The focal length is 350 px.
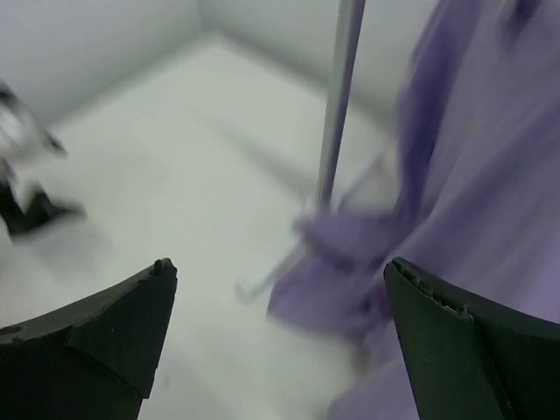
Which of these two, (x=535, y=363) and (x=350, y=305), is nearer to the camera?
(x=535, y=363)

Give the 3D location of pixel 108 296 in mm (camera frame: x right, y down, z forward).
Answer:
(-52, 25, 100)

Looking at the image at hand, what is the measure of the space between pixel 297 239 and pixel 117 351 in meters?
0.436

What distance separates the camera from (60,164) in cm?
64.4

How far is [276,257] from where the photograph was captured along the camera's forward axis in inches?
20.19

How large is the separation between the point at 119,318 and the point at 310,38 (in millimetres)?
764

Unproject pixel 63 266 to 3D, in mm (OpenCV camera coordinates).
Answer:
(-342, 84, 527)

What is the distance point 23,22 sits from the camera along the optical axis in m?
0.655

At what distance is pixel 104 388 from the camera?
8.9 centimetres

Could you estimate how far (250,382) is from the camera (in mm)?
430

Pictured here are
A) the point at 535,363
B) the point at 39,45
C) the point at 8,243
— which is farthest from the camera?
the point at 39,45

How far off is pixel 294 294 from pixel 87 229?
0.361 meters

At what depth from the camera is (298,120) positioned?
0.691 m

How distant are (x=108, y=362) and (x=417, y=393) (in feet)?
0.319

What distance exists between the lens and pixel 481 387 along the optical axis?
7.8 cm

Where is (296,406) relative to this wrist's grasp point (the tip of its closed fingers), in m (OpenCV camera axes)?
(0.016, 0.212, 0.266)

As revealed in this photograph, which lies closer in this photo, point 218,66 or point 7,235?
point 7,235

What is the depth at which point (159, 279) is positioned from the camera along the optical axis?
12.8cm

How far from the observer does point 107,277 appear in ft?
1.690

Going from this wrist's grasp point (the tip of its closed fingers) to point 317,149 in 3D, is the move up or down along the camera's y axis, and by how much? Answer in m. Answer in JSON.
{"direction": "up", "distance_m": 0.142}

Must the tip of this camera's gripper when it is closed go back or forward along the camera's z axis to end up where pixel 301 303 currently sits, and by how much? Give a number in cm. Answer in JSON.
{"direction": "forward", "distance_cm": 32.1}

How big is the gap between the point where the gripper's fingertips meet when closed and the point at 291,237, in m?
0.381

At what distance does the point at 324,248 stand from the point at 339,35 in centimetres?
29.1

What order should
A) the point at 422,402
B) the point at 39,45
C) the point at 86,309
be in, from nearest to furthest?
the point at 86,309, the point at 422,402, the point at 39,45

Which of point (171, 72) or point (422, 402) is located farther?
point (171, 72)

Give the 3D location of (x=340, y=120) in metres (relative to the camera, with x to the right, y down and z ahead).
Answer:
(0.064, -0.104, 0.387)

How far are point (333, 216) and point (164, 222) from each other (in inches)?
10.92
